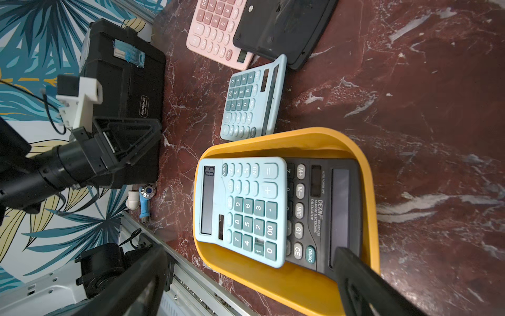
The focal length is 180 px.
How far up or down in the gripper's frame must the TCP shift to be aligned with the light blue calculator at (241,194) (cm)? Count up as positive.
-6.6
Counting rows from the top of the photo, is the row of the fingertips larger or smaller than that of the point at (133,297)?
smaller
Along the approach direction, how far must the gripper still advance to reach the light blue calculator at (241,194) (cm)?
13.3
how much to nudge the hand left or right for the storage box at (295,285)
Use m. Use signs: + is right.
+0.051
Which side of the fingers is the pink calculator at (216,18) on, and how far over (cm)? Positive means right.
-6.3
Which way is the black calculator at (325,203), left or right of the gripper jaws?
right
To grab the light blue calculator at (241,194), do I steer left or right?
left
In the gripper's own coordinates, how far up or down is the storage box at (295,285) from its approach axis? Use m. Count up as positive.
-0.119
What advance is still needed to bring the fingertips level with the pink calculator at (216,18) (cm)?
34.5
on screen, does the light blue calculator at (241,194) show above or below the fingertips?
above
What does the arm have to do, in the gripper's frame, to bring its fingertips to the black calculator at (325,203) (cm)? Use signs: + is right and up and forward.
(+8.3, -4.2, +8.9)
